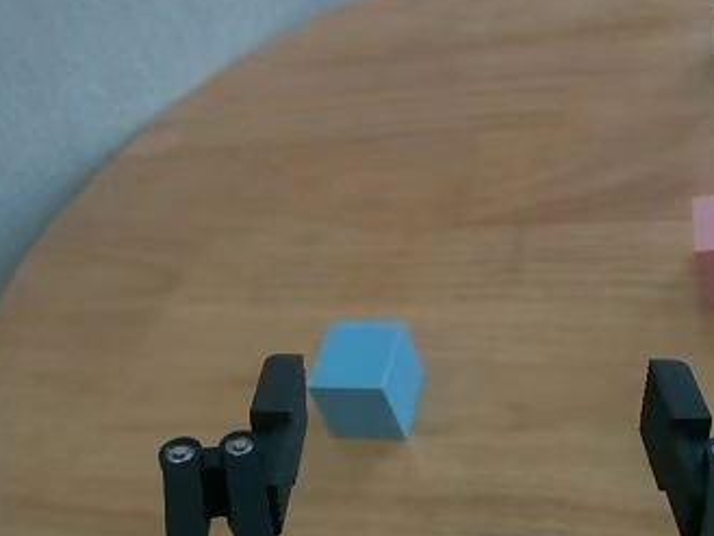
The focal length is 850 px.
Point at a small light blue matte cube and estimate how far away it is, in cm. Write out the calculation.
Pixel: (367, 380)
Edges: (366, 322), (366, 437)
Size in the image = 437 - 322 = 115 px
Physical size: about 4.1 cm
Depth = focal length * physical size / size in the image = 850 * 4.1 / 115 = 30.3 cm
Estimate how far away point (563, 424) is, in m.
0.30
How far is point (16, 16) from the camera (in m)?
0.48
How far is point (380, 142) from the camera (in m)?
0.47
